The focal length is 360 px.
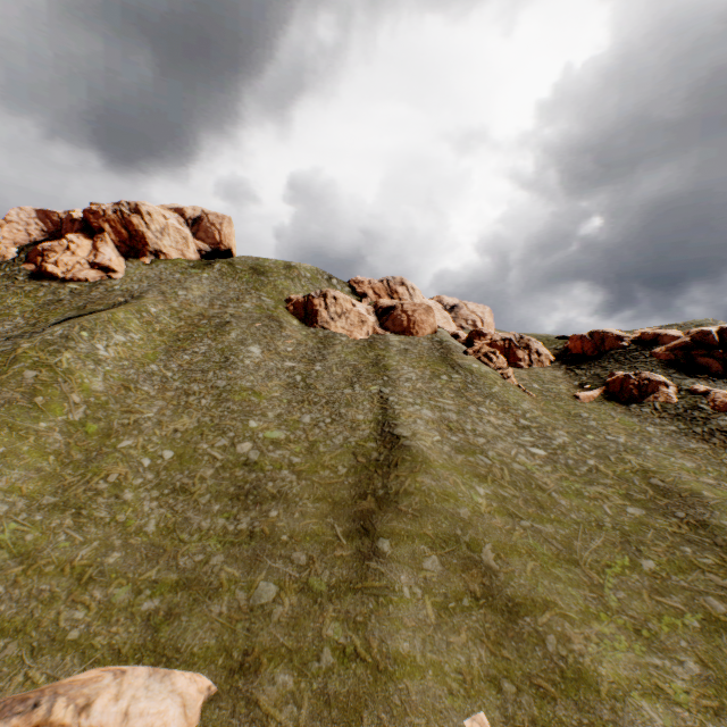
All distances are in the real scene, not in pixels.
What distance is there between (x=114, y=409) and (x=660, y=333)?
63719mm

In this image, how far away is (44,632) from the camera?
16.2 metres

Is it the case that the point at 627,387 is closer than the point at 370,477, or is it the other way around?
the point at 370,477

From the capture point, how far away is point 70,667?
15.1m

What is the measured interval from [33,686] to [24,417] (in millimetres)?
19599

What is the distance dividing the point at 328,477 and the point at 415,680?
13.5 meters

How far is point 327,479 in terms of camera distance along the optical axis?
86.0 feet

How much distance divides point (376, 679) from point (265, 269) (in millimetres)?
71347

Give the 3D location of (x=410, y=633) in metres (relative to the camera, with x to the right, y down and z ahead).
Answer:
(2.11, 12.10, 16.30)

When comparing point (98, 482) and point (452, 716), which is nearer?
point (452, 716)

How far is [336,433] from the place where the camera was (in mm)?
31703

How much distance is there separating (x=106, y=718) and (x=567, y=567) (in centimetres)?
2138

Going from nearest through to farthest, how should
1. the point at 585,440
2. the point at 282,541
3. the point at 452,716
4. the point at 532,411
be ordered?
the point at 452,716 → the point at 282,541 → the point at 585,440 → the point at 532,411

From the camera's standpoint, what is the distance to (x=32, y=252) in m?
60.2

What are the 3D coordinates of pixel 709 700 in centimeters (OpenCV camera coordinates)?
(1363, 1327, 1432)

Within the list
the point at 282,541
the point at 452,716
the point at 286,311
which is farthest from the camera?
the point at 286,311

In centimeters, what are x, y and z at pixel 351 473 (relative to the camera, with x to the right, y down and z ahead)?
(-88, 810, 2688)

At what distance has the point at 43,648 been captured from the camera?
1566 centimetres

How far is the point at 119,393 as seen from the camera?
108ft

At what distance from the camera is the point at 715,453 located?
30672mm

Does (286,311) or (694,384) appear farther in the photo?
(286,311)

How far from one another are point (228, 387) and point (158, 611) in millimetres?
22097

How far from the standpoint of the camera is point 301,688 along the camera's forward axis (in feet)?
46.7
